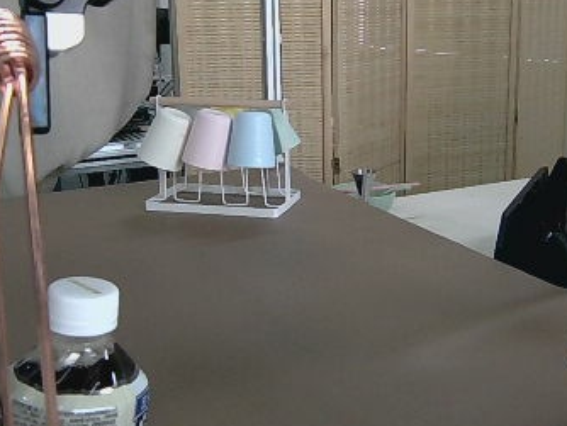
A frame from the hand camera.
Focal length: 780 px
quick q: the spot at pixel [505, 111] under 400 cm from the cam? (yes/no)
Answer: yes
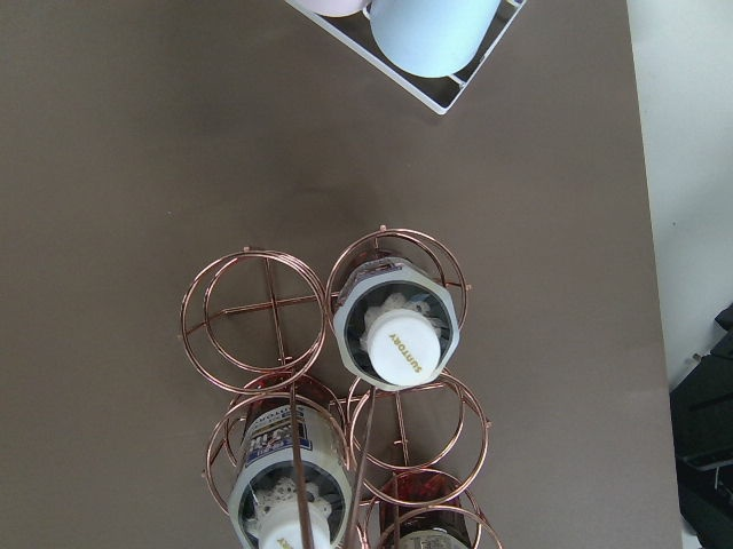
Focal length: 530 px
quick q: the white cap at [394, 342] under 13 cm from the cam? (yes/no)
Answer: no
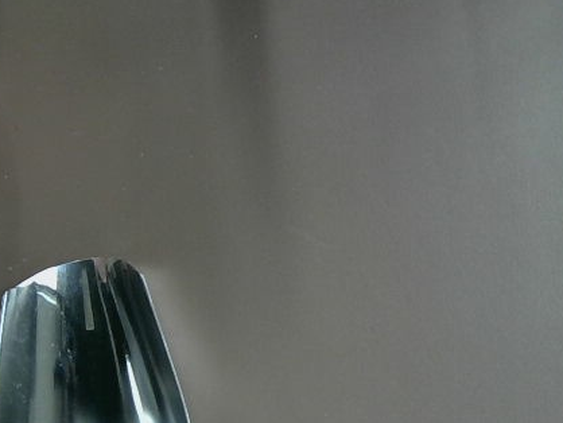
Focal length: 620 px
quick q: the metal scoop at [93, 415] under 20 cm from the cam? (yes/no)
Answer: no
